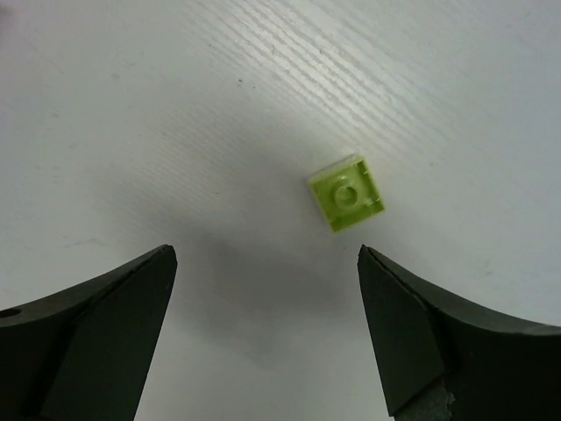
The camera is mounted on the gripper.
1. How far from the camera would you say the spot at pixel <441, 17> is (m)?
0.175 m
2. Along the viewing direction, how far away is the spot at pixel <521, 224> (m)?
0.203 m
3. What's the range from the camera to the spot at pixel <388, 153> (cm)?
19.5 cm
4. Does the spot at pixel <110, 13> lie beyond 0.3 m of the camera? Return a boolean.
false
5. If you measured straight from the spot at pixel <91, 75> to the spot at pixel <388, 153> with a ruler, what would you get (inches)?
6.8 in
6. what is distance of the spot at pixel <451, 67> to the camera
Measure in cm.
18.1 cm
